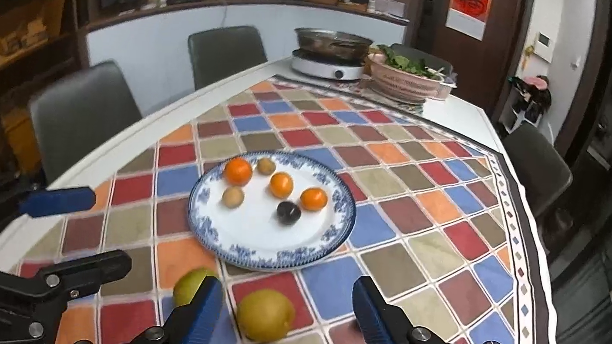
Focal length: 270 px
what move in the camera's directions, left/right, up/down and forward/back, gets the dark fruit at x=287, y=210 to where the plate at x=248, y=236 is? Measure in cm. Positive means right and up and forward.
-4.6, -3.0, -0.6
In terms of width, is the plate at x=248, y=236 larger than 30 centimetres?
no
